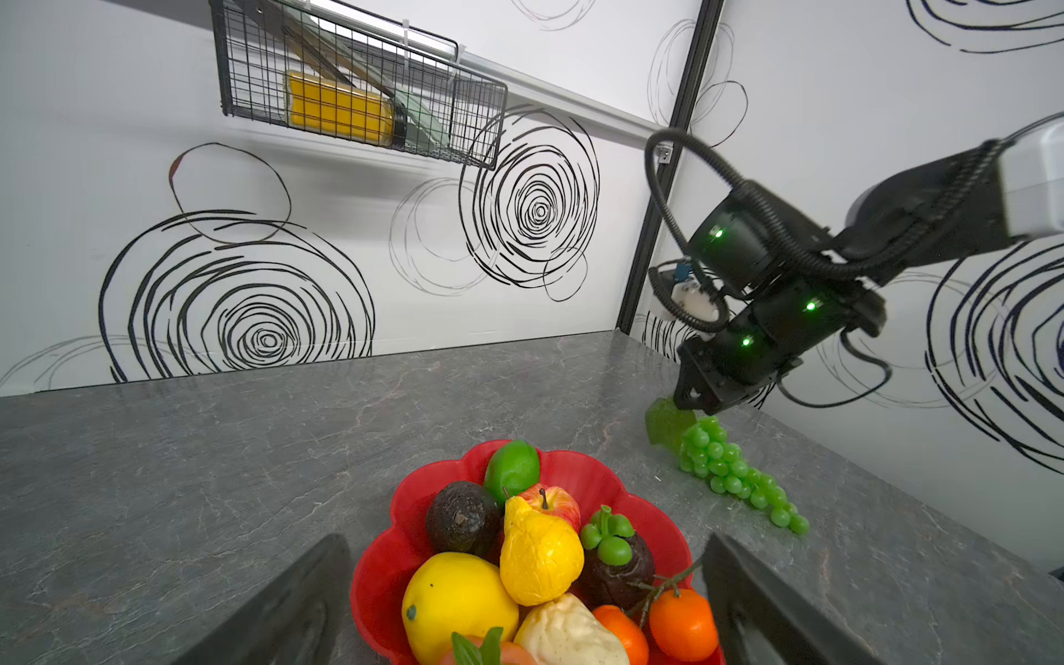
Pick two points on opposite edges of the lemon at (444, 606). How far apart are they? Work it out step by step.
True size ≈ 6.0 cm
Edge pixels: (403, 621), (503, 586)
Apparent size = √((503 - 403)² + (621 - 586)²) = 106 px
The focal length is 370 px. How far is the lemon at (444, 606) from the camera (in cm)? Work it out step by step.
Distance from the camera = focal length · true size / apparent size = 370 · 6.0 / 106 = 20.9 cm
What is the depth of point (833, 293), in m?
0.268
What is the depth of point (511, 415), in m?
0.523
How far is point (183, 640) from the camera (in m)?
0.240
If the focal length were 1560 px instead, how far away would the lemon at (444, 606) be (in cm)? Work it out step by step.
Distance from the camera = focal length · true size / apparent size = 1560 · 6.0 / 106 = 88.3 cm
